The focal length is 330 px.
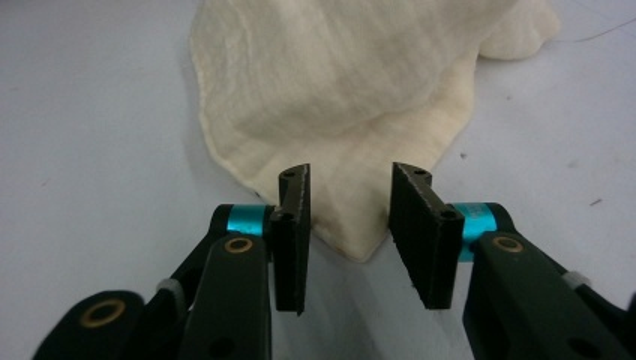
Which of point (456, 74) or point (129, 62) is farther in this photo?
point (129, 62)

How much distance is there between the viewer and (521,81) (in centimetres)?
13.4

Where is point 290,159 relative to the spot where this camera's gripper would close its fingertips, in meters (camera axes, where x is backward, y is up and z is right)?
(-0.003, 0.014, -0.018)

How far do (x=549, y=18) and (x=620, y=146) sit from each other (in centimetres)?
6.8

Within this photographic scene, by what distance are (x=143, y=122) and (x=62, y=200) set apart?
0.137 feet

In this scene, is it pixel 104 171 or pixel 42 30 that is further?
pixel 42 30

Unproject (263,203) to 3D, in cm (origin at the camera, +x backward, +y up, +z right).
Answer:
(-10.5, -0.8, -1.7)

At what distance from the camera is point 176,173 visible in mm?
123

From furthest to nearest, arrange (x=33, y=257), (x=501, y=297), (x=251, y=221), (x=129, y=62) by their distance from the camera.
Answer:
1. (x=129, y=62)
2. (x=33, y=257)
3. (x=251, y=221)
4. (x=501, y=297)

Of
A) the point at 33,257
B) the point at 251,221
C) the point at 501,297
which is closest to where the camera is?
the point at 501,297

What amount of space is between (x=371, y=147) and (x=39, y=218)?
12.4 centimetres

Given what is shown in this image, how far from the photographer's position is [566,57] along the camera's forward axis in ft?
0.455

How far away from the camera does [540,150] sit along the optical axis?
0.118 m

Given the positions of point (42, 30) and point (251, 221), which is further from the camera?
point (42, 30)

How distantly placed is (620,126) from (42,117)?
0.235m

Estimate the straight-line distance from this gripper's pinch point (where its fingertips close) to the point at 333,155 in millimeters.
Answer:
17

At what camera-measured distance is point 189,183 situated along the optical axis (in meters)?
0.121

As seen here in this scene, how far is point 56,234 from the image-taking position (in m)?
0.115

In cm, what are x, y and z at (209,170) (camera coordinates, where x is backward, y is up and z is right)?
(-12.3, 0.3, -4.1)

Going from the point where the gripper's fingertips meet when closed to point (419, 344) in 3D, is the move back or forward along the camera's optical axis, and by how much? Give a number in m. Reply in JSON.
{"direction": "back", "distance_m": 0.021}

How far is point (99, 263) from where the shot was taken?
10.9 centimetres

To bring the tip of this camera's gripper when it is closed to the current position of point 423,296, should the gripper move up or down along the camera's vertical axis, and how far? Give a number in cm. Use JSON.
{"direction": "down", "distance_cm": 2.0}

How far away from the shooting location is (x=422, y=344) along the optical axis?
9.1 cm

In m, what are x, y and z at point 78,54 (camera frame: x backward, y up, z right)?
(-0.160, 0.062, -0.119)

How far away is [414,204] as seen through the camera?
77 millimetres

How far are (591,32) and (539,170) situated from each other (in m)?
0.082

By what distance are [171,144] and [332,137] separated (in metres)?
0.065
